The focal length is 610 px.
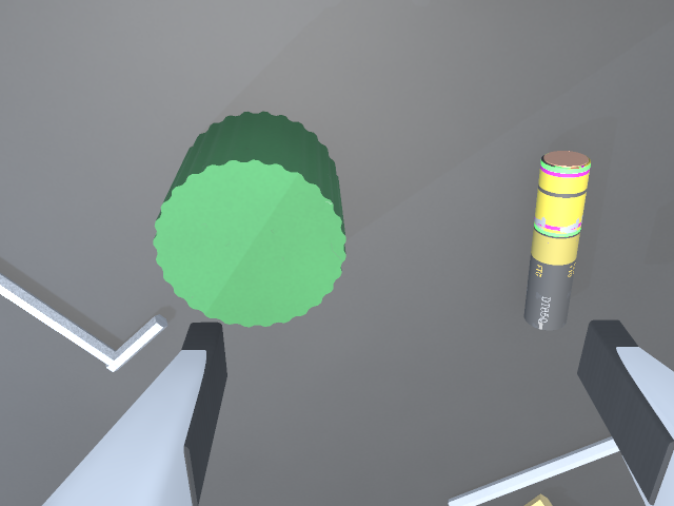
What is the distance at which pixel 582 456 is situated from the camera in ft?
0.61

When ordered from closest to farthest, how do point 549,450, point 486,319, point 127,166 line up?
point 127,166
point 486,319
point 549,450

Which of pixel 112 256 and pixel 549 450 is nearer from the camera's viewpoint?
pixel 112 256

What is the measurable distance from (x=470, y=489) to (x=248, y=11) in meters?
0.16

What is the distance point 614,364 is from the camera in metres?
0.12

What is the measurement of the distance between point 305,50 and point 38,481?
151mm

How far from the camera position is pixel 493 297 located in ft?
0.52

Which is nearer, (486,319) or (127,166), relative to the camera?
(127,166)

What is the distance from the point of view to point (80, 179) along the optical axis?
0.452 feet

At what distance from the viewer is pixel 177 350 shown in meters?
0.16

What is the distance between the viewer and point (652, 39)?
12.8 cm

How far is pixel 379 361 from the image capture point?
0.17m

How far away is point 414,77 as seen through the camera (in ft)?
0.42

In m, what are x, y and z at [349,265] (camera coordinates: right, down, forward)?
(0.003, 0.003, 0.152)

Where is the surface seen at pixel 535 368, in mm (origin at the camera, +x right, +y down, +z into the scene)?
(56, 33, 172)

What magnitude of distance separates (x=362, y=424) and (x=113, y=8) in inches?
4.96

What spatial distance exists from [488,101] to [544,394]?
9.1cm
